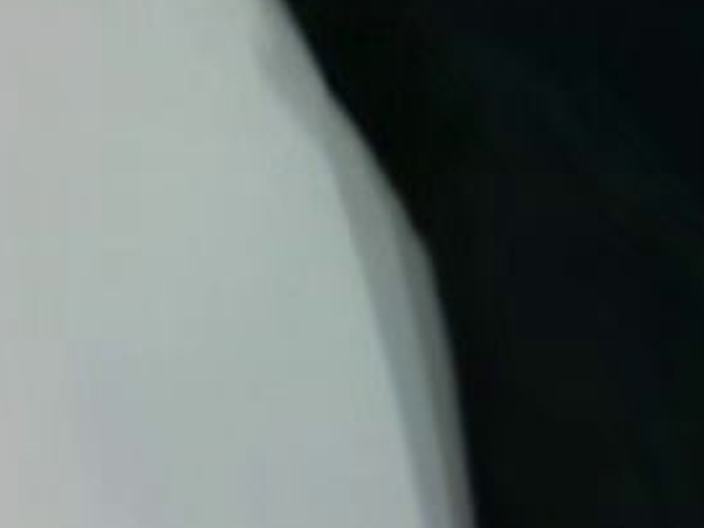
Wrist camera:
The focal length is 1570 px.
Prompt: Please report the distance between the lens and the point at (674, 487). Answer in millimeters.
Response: 305 mm

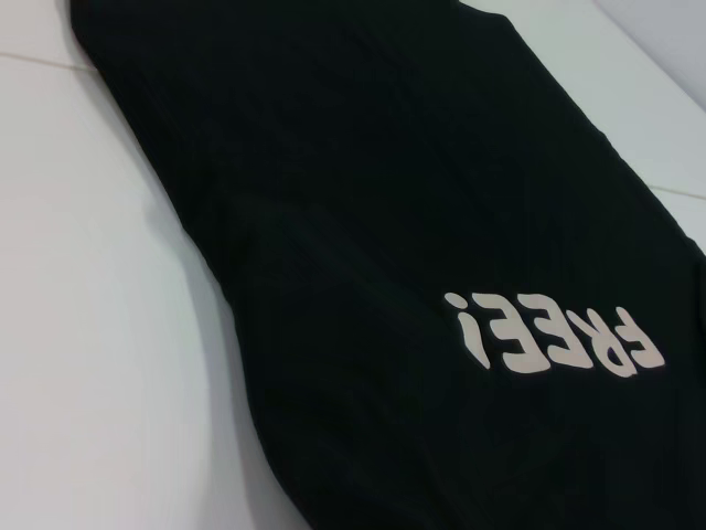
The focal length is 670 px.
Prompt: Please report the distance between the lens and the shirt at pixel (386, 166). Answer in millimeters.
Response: 431 mm

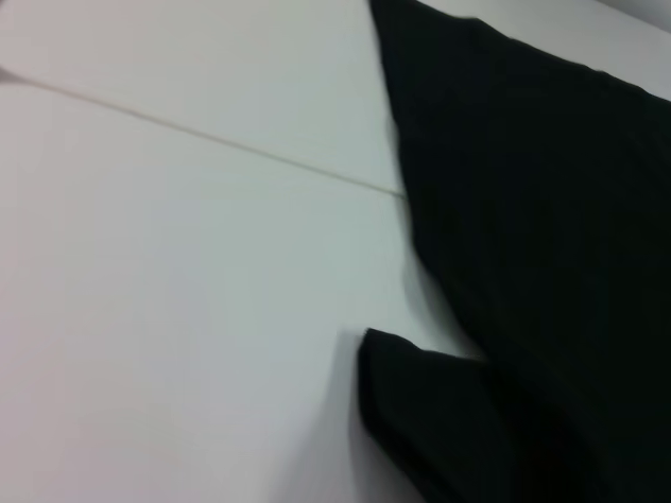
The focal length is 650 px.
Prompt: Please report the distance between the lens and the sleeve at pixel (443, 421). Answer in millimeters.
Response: 259 mm

